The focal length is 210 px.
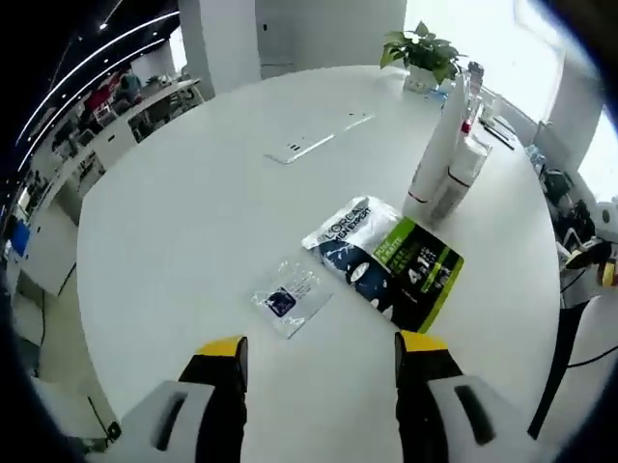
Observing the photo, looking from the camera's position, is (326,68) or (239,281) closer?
(239,281)

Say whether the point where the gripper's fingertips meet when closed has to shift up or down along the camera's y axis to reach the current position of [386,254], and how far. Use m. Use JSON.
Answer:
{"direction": "up", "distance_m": 0.040}

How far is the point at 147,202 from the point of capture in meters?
0.263

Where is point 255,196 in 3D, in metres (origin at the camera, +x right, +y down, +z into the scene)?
(-0.083, -0.064, 0.256)

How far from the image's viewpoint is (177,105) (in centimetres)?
178.9

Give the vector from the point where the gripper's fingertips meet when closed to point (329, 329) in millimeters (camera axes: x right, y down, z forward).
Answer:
(13, 26, 48)

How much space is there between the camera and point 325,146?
319 millimetres

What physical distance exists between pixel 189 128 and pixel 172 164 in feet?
0.607

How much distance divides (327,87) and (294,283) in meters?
0.668

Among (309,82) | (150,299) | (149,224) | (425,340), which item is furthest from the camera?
(309,82)

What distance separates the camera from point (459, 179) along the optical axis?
6.25 inches

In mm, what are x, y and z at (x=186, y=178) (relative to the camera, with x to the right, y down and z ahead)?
(-226, -113, 286)

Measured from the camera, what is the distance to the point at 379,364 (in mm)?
154

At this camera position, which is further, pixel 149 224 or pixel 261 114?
pixel 261 114

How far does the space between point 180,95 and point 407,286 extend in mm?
3131

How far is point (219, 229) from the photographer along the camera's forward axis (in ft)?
0.752

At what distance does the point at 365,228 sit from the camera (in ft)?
0.731

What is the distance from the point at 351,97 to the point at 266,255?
21.00 inches

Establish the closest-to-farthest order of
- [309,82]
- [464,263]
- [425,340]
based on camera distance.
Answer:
[425,340] < [464,263] < [309,82]

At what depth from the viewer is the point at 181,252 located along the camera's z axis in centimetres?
21.1

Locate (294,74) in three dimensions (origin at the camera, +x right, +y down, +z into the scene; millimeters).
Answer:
(-105, -780, 691)

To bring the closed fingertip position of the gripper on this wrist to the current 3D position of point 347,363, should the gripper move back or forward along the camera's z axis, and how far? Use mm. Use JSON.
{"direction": "forward", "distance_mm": 32}

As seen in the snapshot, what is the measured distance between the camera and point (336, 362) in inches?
6.17

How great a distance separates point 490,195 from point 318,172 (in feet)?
1.074

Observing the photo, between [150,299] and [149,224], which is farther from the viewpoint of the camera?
[149,224]

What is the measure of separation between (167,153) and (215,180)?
0.236 m

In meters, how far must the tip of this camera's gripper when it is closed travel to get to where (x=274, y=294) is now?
0.075
